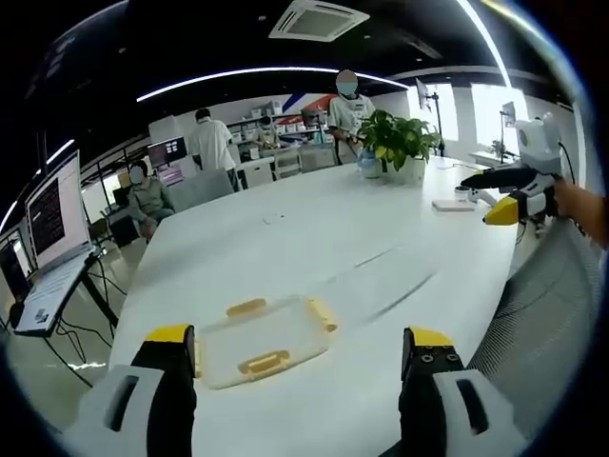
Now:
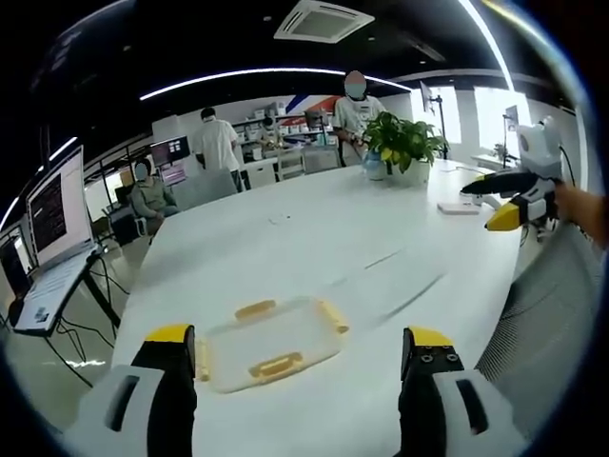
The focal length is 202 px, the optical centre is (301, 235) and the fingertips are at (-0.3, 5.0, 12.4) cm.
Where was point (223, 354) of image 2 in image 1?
[215, 352]
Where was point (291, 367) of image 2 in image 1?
[279, 365]
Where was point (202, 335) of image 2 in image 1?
[196, 334]
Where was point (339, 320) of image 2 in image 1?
[327, 318]
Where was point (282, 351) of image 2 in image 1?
[270, 349]
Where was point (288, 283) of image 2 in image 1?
[281, 281]
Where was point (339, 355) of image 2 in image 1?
[327, 353]
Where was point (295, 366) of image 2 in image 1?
[282, 363]
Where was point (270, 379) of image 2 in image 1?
[259, 376]
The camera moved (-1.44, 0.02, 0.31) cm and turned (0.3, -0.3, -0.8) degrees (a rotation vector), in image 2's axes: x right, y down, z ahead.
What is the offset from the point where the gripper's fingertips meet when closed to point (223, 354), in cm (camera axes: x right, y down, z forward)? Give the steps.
Same point in image 1: (215, 352)
Lens distortion: too large to triangulate
Estimated depth: about 22.5 cm
Right of the camera: about -10.7 cm
Down from the camera: about 16.2 cm
Offset = (right, down, depth) - fingertips = (-10.7, 16.2, 22.5) - (-0.3, 5.0, 12.4) = (-10.4, 11.2, 10.1) cm
Between the fingers? no
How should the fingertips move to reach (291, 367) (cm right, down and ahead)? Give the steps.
Same point in image 1: (279, 365)
Lens distortion: too large to triangulate
Estimated depth: about 19.0 cm
Right of the camera: about -1.1 cm
Down from the camera: about 14.7 cm
Offset = (right, down, depth) - fingertips = (-1.1, 14.7, 19.0) - (-0.3, 5.0, 12.4) = (-0.8, 9.7, 6.6) cm
Between the fingers? no
